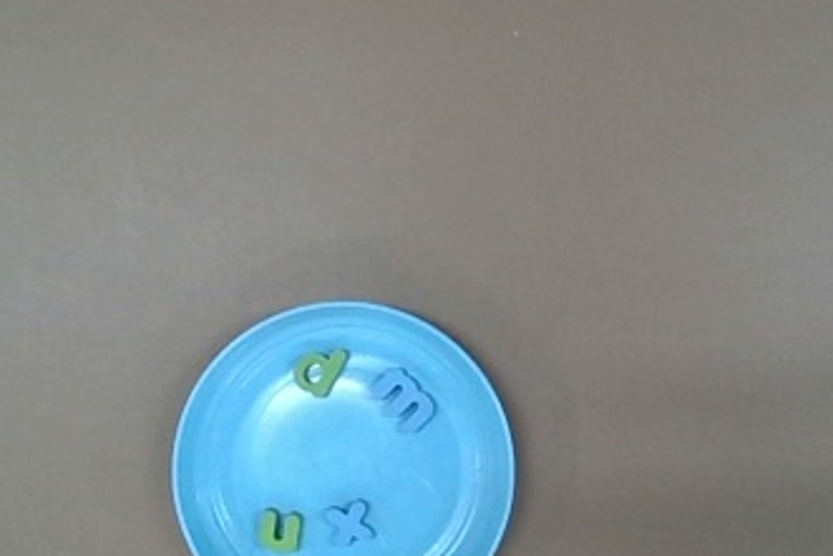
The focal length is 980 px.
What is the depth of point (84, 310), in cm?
59.6
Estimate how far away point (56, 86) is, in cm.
59.9
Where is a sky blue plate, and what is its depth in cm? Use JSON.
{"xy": [343, 451], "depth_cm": 58.9}
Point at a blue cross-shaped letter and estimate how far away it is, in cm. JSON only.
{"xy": [348, 519], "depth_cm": 58.5}
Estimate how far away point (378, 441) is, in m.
0.589
